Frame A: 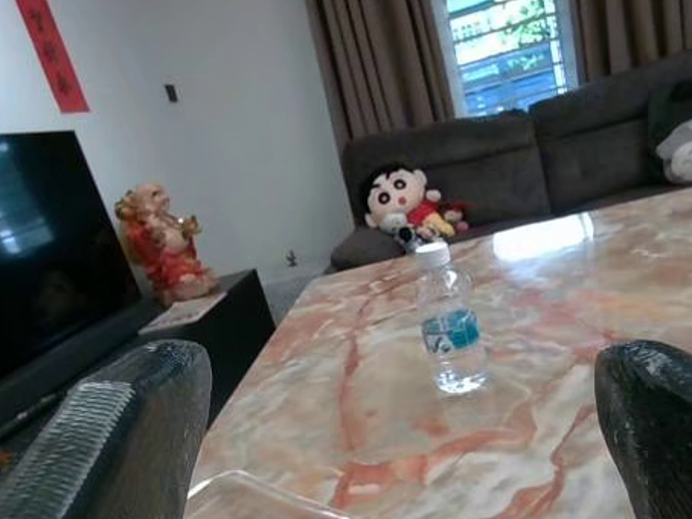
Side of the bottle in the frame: right.
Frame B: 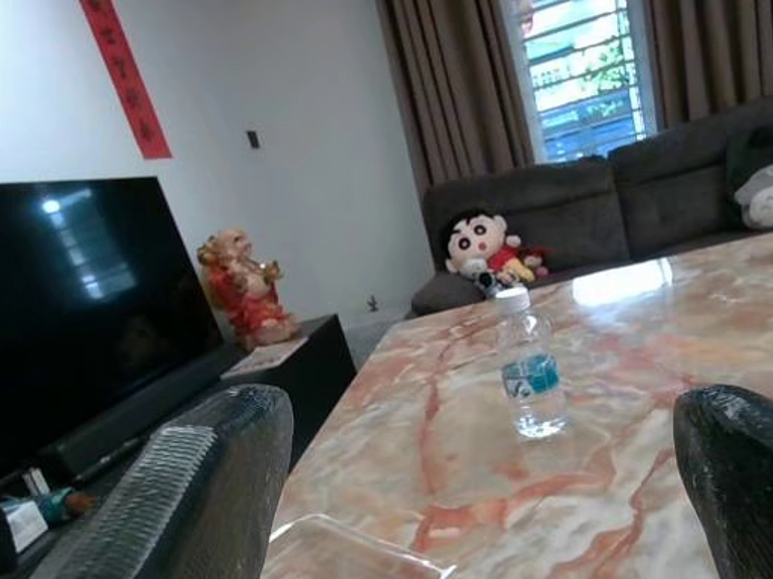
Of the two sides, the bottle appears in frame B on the right.
